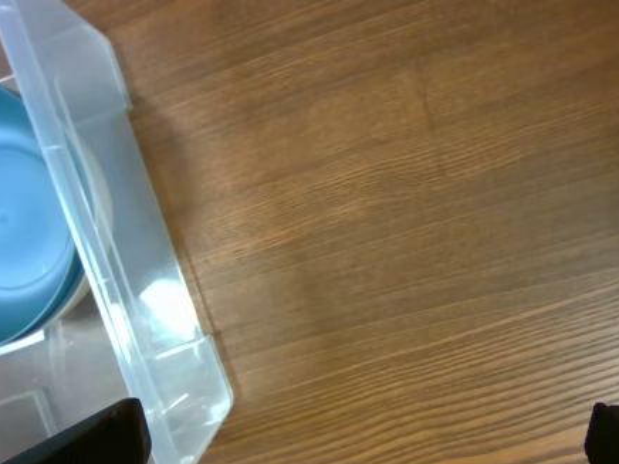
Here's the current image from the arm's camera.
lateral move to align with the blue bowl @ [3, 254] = 314 millimeters to the left
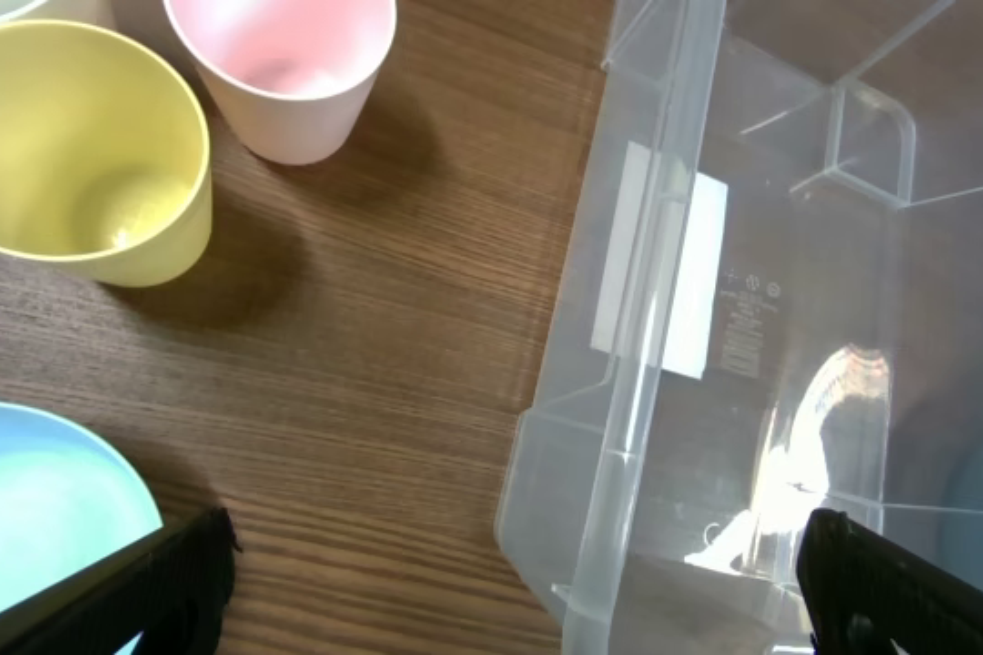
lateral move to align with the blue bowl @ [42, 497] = 184 millimeters to the left
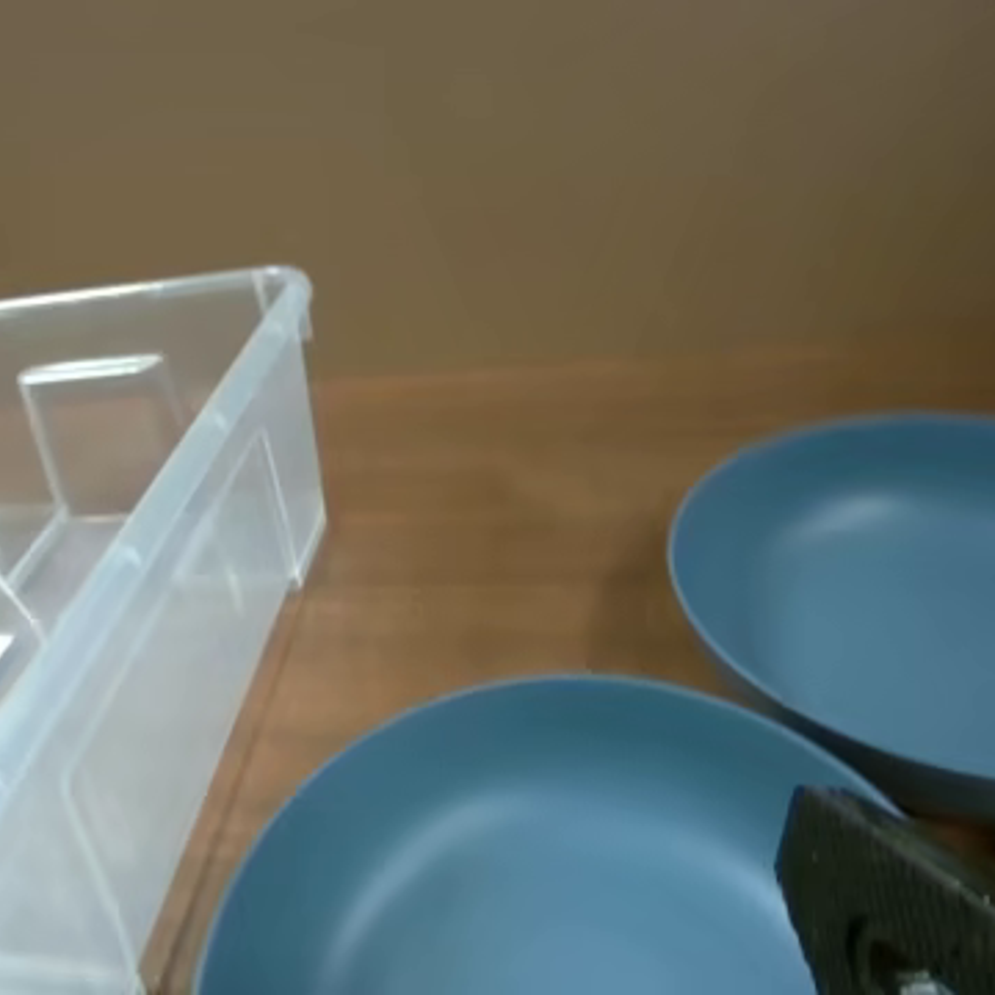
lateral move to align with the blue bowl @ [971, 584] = 244 millimeters to the right
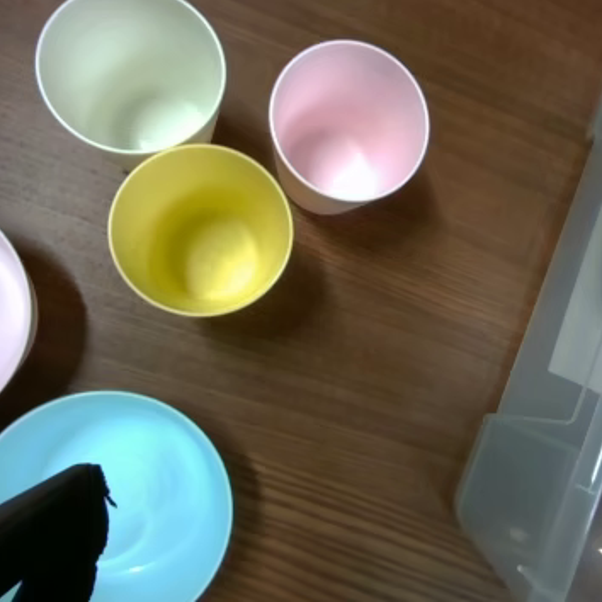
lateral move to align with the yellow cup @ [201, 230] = 100 millimeters to the left
